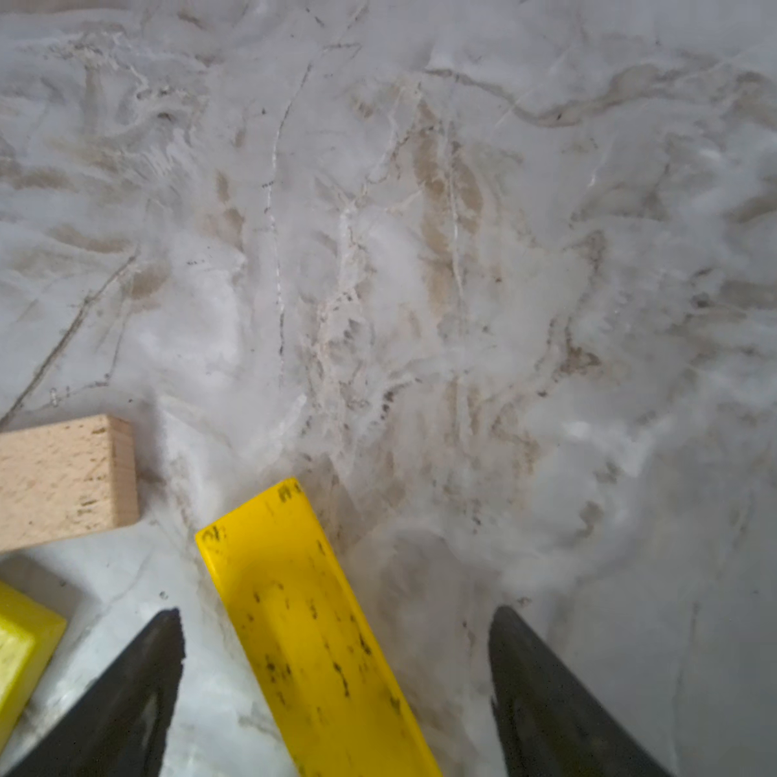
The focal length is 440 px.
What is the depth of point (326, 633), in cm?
10.8
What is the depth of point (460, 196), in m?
0.148
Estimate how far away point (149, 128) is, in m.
0.152
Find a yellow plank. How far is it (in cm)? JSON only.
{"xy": [281, 551], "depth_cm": 11.2}
